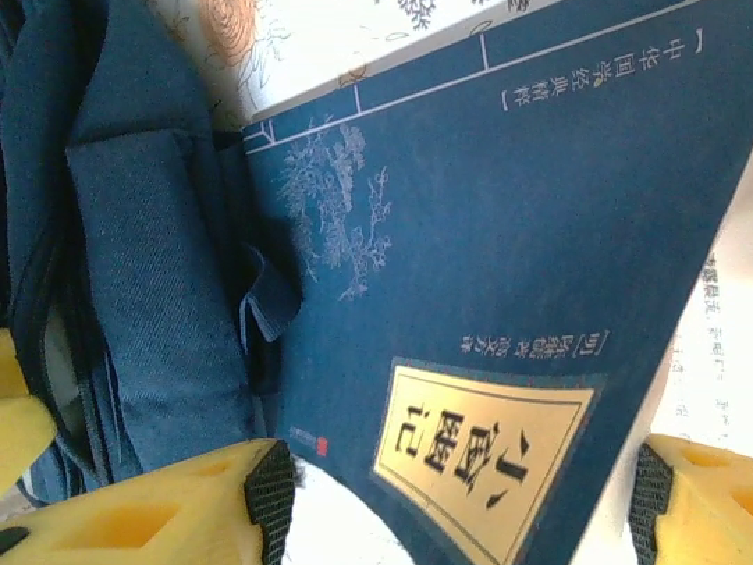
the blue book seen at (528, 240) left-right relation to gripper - Right
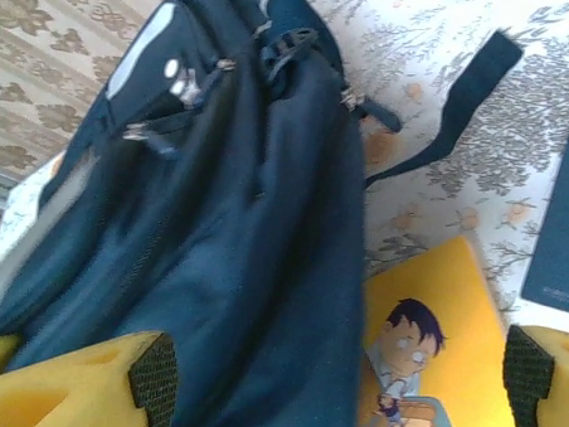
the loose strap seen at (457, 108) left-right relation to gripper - Right
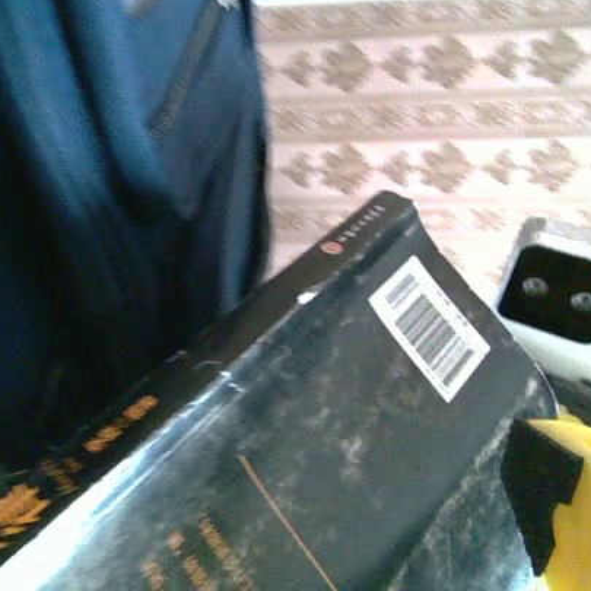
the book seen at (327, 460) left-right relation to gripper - Right
